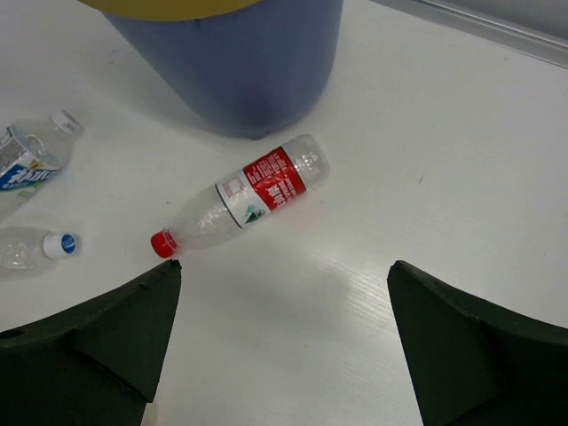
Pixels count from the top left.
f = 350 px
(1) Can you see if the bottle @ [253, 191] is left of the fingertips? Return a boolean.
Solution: true
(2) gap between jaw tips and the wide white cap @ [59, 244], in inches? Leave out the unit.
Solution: 16.5
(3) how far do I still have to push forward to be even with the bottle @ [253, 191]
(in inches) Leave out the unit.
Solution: 7.8
